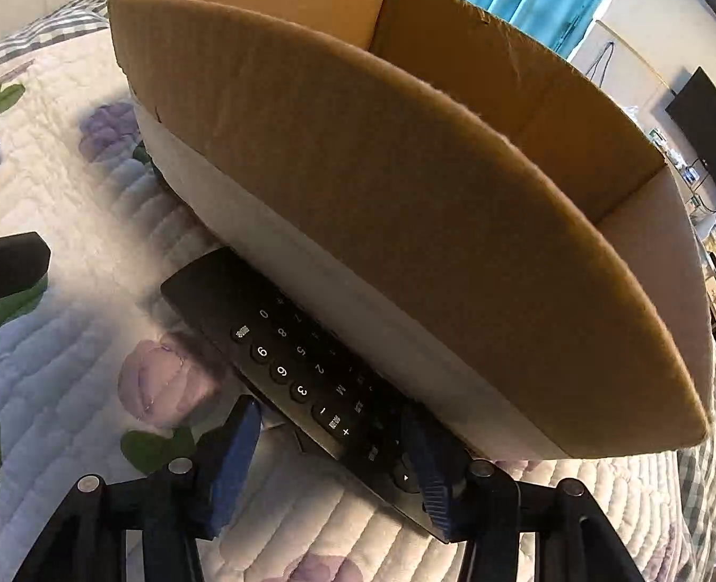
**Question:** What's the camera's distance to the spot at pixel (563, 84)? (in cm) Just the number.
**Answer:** 13.9

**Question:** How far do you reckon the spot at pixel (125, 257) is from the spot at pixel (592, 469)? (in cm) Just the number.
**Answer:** 25.5

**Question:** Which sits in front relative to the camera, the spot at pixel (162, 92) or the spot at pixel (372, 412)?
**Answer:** spot at pixel (162, 92)

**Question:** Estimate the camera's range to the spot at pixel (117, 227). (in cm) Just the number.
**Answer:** 12.8

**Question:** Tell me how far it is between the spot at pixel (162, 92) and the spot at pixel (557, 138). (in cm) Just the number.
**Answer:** 21.1

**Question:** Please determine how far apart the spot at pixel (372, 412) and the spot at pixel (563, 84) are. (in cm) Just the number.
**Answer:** 21.0

